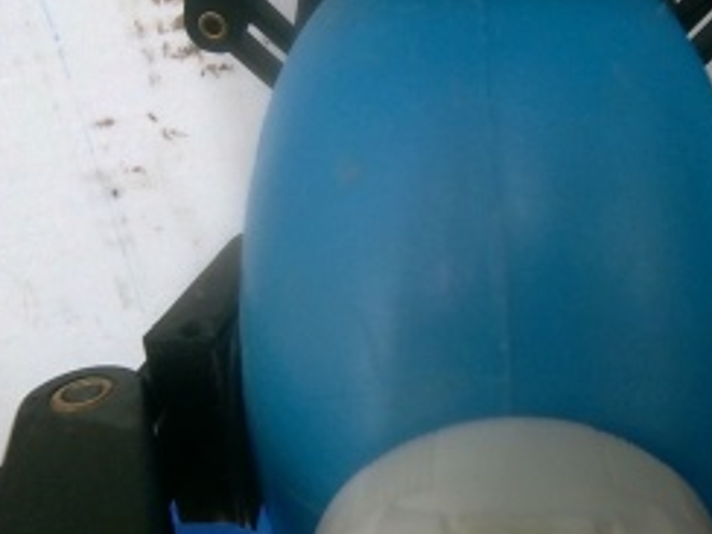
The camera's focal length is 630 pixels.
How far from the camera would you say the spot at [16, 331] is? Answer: 34.6 cm
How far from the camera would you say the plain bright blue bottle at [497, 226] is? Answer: 6.3 cm
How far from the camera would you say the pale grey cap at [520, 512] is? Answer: 5.2 cm
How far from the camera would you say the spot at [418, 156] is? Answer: 6.6 cm
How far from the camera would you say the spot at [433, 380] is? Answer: 6.4 cm
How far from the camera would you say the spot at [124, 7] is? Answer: 27.0 cm
